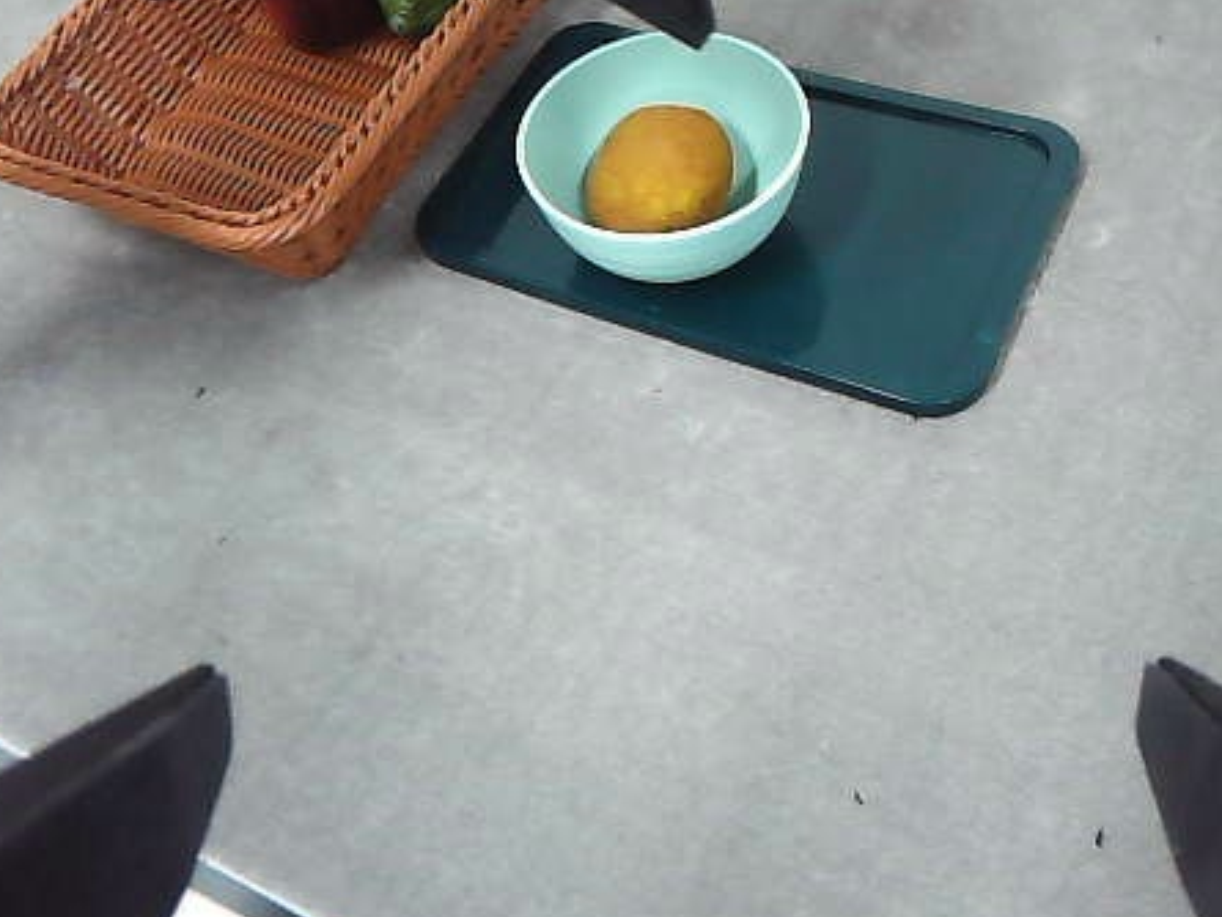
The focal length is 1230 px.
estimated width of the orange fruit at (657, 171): 6 centimeters
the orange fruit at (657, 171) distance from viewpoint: 50 centimeters
